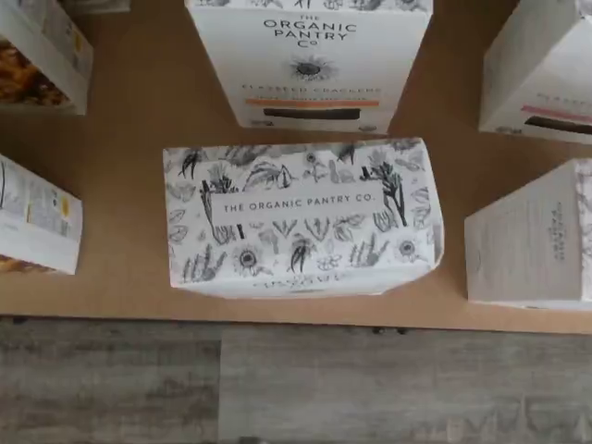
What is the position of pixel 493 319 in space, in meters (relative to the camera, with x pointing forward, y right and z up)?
(0.425, 0.144, -0.066)

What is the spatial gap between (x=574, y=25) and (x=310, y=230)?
16.9 centimetres

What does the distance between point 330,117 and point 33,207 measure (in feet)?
0.691

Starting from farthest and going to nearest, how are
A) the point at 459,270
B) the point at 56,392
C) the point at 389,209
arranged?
1. the point at 56,392
2. the point at 459,270
3. the point at 389,209

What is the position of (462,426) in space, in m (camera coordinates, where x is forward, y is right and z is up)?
(0.478, 0.136, -0.166)

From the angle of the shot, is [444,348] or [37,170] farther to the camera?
[444,348]

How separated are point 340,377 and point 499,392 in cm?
13.7

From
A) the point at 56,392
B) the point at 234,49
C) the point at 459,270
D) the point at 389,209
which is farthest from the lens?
the point at 56,392

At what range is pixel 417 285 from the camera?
42.9 centimetres

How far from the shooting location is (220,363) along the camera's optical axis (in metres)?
0.490

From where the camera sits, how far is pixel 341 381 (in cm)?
48.6

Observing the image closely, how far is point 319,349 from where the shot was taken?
49.1cm

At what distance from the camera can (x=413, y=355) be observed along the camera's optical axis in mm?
489

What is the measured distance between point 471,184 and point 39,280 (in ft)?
1.122

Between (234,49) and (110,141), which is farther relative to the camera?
(110,141)

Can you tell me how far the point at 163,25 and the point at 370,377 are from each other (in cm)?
34.6

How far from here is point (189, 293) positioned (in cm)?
42.7

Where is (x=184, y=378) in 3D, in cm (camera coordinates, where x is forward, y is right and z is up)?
(48.7, -10.4, -12.8)

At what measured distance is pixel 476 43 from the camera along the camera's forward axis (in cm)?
46.3

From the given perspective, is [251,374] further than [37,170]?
Yes

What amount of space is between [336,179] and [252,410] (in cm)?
30.1

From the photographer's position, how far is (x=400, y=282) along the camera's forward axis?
322 millimetres

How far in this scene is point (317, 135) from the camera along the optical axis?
448mm
